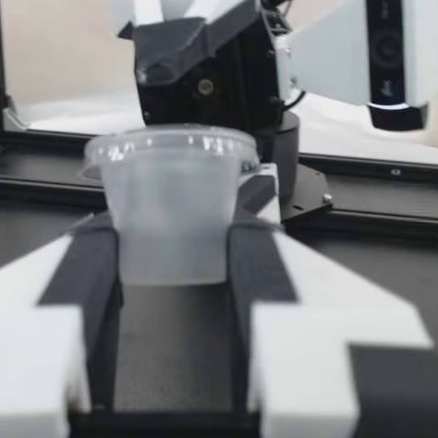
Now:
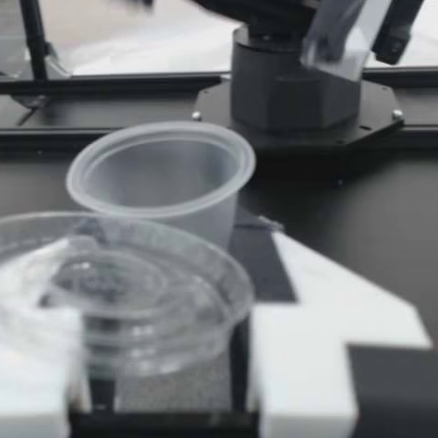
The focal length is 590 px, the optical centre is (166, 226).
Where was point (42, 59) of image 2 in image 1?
[0, 110]
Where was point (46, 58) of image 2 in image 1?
[5, 110]
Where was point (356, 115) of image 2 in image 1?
[290, 195]
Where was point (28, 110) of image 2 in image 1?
out of view
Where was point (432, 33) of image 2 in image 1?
[364, 128]
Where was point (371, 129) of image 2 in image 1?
[303, 209]
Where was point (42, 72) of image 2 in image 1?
[0, 123]
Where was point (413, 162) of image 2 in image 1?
[338, 242]
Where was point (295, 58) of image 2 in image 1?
hidden
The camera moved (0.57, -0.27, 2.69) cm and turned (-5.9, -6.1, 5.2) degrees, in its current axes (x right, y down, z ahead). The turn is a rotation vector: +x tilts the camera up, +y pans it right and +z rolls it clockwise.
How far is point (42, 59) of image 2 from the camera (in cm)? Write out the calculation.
Same point in image 1: (0, 110)
Lens distortion: small
Corrected for the turn = (0, 110) rotated by (5.9, 6.1, -5.2) degrees = (50, 62)
Shift in x = 50 - 42 = 8 px, too small to triangulate
Estimated depth ≈ 76.7 cm
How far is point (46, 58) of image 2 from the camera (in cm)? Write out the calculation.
Same point in image 1: (5, 110)
Lens distortion: small
Corrected for the turn = (5, 110) rotated by (5.9, 6.1, -5.2) degrees = (55, 61)
Shift in x = 55 - 46 = 9 px, too small to triangulate
Estimated depth ≈ 77.3 cm
